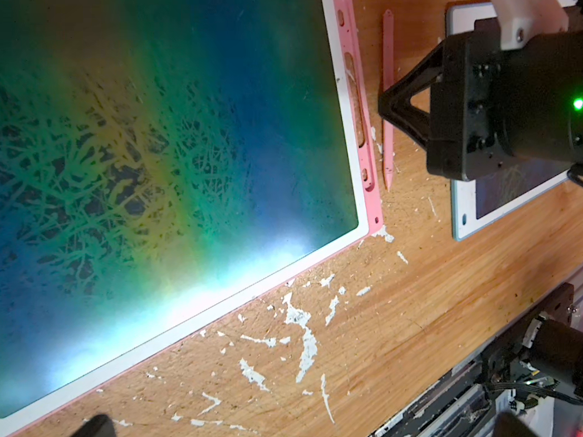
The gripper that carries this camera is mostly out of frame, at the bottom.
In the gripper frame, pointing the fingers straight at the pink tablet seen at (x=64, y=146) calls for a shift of 4.3 inches to the left and 1.5 inches up.
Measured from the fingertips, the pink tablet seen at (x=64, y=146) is 6.3 inches away.
